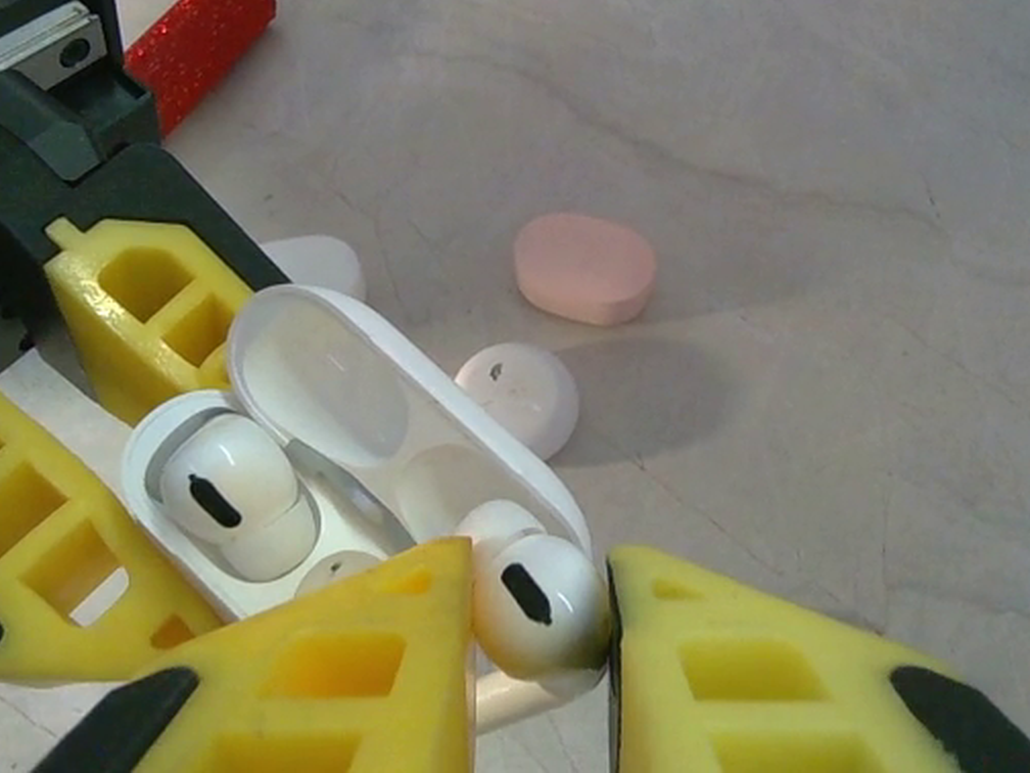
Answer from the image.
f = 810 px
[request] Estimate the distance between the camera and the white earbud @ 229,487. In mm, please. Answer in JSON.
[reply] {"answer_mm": 100}
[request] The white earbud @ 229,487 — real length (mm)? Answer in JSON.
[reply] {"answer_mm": 22}
